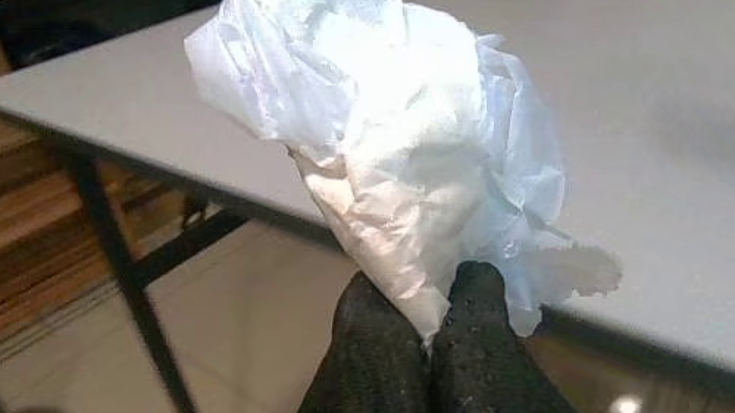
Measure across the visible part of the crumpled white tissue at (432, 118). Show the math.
True size ≈ 3.9 cm
Edge pixels: (325, 216), (506, 52)
Size in the image = sqrt((506 - 325)^2 + (216 - 52)^2) = 244 px
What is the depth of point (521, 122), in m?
0.10
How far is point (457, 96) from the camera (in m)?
0.09
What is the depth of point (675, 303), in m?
0.18
